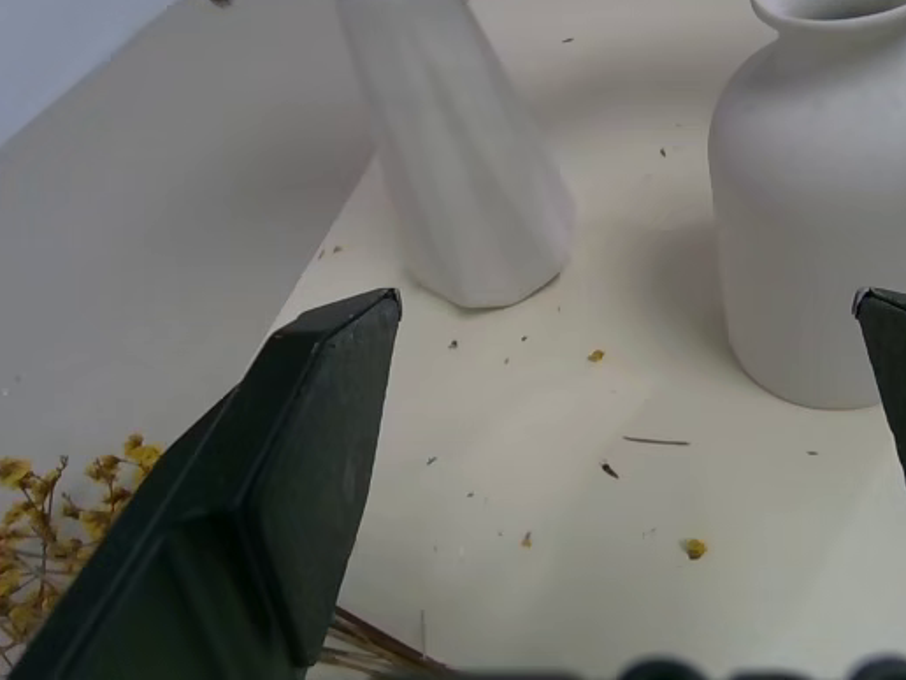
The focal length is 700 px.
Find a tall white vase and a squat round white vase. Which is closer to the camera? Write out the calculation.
Tall white vase: at (480, 197), depth ~ 28.2 cm
Squat round white vase: at (847, 136), depth ~ 17.7 cm
Depths: 17.7 < 28.2
Closer: squat round white vase
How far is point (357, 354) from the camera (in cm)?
8.5
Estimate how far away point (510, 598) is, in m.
0.22
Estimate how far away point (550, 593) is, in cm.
21.7
